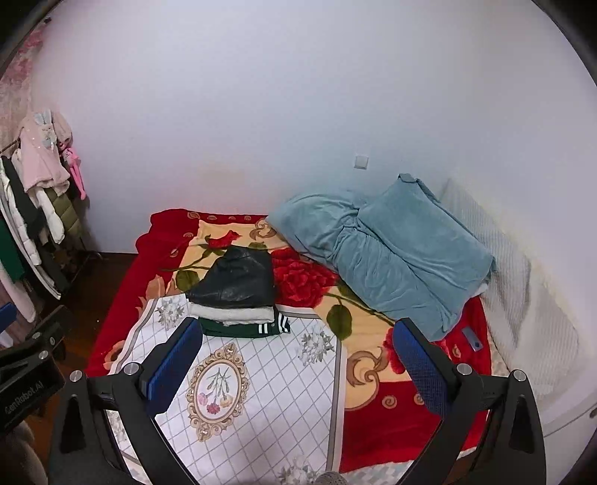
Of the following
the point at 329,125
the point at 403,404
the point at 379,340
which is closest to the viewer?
the point at 403,404

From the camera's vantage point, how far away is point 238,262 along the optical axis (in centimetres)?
89.1

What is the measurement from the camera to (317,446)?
21.64 inches

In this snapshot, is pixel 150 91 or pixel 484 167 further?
pixel 484 167

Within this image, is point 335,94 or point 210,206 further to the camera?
point 210,206

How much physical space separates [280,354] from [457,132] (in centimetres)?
179.8

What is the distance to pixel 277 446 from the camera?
539 millimetres

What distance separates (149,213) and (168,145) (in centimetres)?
54.7

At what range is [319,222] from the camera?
3.721 ft

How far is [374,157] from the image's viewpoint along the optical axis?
1352mm

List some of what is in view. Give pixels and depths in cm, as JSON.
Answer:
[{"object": "plain white wall", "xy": [299, 93], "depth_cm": 105.8}, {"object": "wall switch", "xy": [361, 161], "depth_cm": 136.6}, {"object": "blue quilt", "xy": [388, 254], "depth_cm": 105.5}, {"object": "red floral blanket", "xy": [391, 422], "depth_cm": 62.7}]

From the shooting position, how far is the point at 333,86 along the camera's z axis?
40.88 inches

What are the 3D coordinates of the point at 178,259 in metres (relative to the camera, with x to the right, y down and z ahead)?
(-0.671, 0.036, 1.145)

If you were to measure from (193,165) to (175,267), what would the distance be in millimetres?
655

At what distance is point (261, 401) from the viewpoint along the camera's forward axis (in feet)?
2.186

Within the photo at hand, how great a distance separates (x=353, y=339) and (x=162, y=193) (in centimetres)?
147.8

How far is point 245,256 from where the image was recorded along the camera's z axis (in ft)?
2.974

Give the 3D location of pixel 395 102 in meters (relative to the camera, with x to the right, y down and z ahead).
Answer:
(0.590, -0.927, 1.093)
